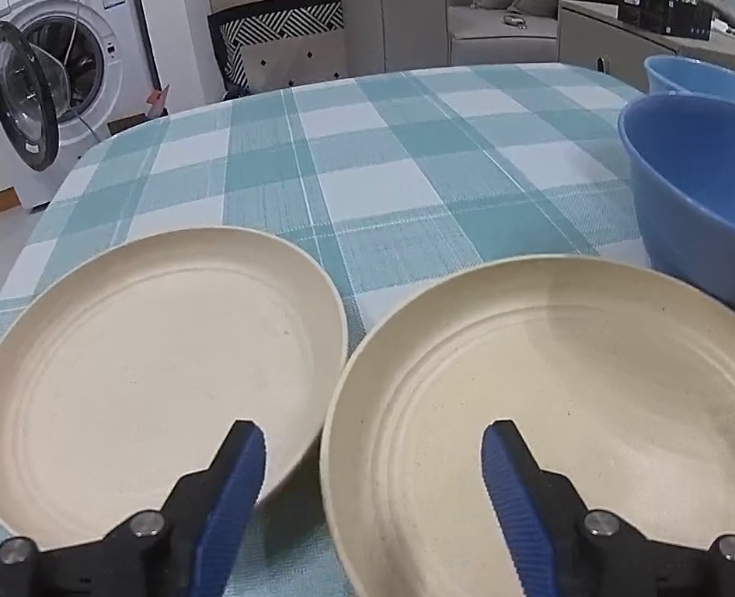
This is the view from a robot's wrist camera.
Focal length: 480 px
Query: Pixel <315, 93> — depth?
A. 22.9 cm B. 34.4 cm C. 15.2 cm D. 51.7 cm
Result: D. 51.7 cm
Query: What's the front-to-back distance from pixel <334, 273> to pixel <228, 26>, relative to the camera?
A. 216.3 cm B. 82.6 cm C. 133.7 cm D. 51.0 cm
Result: C. 133.7 cm
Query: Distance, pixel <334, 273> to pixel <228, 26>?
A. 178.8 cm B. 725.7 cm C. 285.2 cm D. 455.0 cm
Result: A. 178.8 cm
